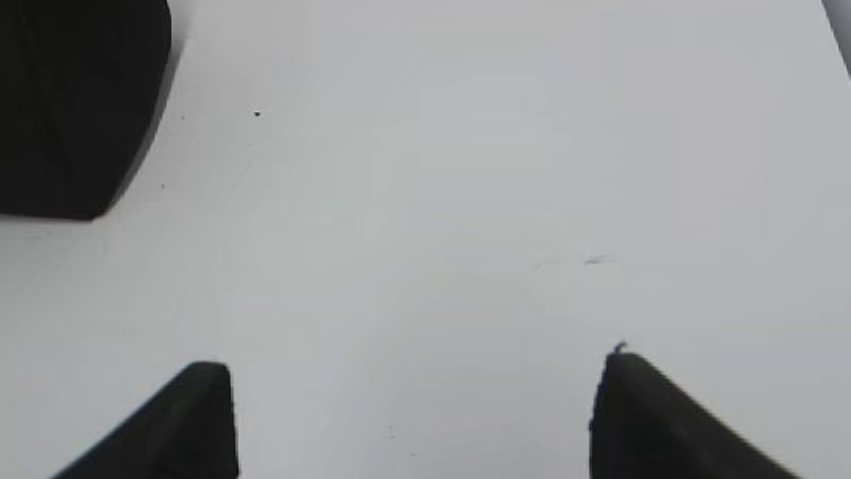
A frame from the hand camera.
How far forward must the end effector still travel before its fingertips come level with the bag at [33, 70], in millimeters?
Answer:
Around 268 millimeters to go.
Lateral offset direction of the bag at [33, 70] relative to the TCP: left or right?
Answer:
Going by the photo, left.
